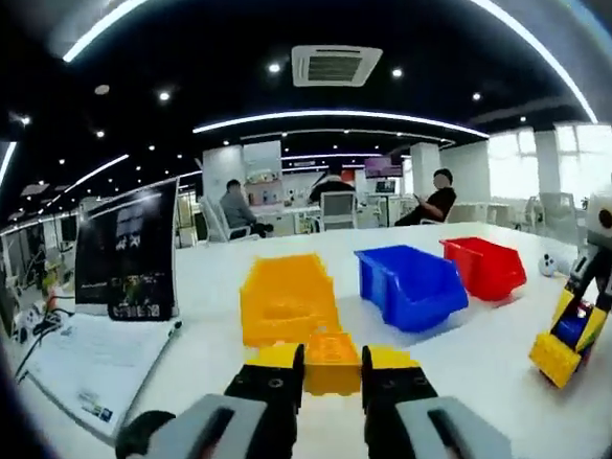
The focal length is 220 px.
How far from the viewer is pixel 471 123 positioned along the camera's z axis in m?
3.468

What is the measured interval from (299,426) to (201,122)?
426.9cm

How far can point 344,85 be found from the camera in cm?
244.2

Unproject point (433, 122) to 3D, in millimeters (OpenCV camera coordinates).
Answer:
(2614, -2324, 3700)

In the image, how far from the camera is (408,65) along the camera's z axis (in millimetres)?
2086

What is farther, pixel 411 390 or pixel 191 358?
pixel 191 358

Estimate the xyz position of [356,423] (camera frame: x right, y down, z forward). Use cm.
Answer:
(3.8, 16.2, 12.8)

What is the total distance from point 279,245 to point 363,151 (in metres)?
4.893

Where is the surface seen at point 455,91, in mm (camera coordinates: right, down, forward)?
(2343, -2340, 2454)

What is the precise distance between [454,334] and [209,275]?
58.2 cm

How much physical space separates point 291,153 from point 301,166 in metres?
0.435

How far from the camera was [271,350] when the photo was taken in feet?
0.311

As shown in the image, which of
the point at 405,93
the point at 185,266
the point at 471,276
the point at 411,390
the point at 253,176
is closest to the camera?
the point at 411,390

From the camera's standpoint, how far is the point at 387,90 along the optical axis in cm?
283.9

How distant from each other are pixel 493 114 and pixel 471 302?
491.6 cm

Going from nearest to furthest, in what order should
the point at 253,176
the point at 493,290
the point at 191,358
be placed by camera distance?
the point at 191,358 → the point at 493,290 → the point at 253,176

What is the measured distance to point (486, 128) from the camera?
340.3 centimetres

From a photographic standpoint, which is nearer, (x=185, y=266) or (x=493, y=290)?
(x=493, y=290)

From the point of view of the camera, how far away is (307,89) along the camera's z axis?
285.0 cm

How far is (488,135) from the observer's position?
11.980 feet

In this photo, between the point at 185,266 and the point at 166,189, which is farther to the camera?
the point at 185,266

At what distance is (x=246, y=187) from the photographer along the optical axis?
3.895 metres

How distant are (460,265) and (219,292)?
501 mm
